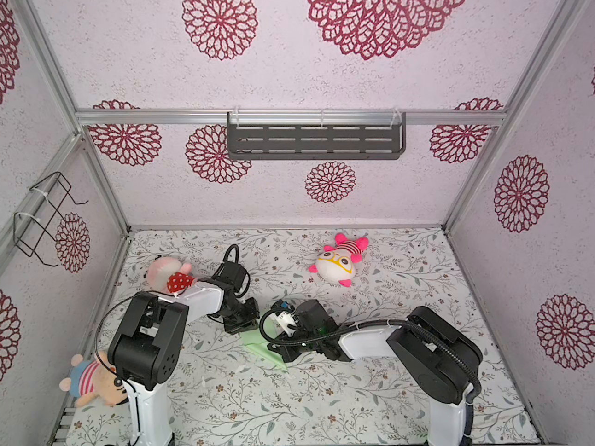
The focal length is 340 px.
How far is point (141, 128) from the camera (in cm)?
99.3
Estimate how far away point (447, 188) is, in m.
1.171
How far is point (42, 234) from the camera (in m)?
0.773
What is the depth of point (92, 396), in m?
0.809
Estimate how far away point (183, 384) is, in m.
0.884
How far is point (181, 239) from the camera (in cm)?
120.6
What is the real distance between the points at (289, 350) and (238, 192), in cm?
58.2
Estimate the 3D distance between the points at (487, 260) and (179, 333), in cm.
100.0
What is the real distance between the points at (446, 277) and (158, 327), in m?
0.914
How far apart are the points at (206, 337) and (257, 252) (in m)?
0.346
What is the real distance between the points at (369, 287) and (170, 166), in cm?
73.6
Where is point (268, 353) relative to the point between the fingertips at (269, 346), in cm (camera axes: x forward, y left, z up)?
-1.6, 0.2, -1.5
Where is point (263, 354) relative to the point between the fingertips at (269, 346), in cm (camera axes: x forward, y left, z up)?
-1.8, 1.6, -1.7
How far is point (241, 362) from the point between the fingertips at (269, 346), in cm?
8.7
